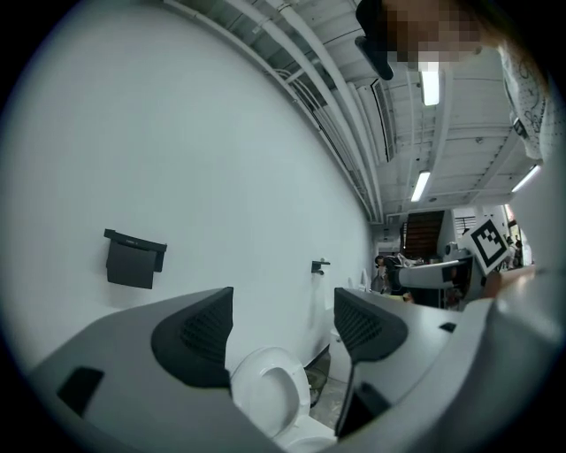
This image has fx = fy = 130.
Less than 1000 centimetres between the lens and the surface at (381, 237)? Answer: Yes.
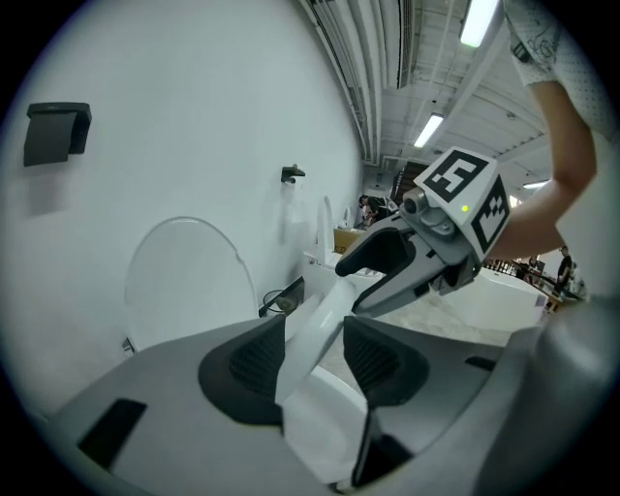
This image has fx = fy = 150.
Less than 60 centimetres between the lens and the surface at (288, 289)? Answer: No.
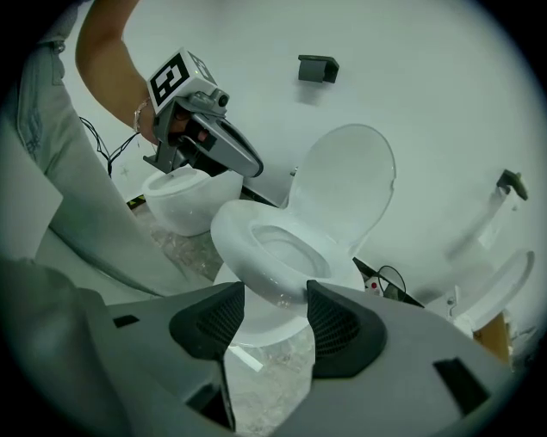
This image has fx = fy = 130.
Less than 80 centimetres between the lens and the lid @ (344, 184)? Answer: Yes.
